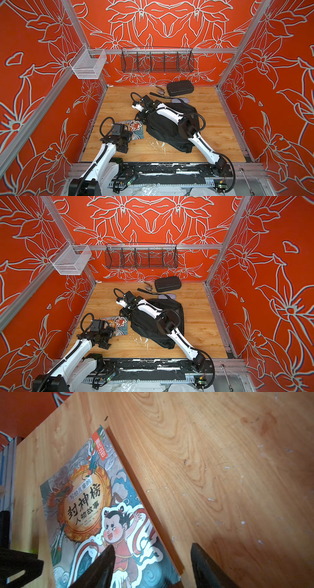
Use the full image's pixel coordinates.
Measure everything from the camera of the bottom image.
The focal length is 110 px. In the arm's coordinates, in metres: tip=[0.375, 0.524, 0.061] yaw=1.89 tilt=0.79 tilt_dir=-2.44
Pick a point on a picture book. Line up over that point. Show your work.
Picture book: pixel (101, 510)
Where the gripper would land: (161, 542)
Error right in the image ≈ -0.088 m
Error up in the image ≈ 0.033 m
Image right, in the arm's axes = (cos(yaw), sin(yaw)) = (cos(1.89), sin(1.89)) = (-0.314, 0.949)
Image up, in the arm's axes = (-sin(yaw), cos(yaw)) = (-0.949, -0.314)
Move = error right * image right + error up * image up = -0.088 * (-0.314, 0.949) + 0.033 * (-0.949, -0.314) = (-0.004, -0.094) m
Goal = tip + move = (0.375, 0.524) + (-0.004, -0.094) = (0.371, 0.430) m
Length of the move = sqrt((-0.004)^2 + (-0.094)^2) = 0.094 m
Already lined up (within 0.02 m)? 0.094 >= 0.02, so no
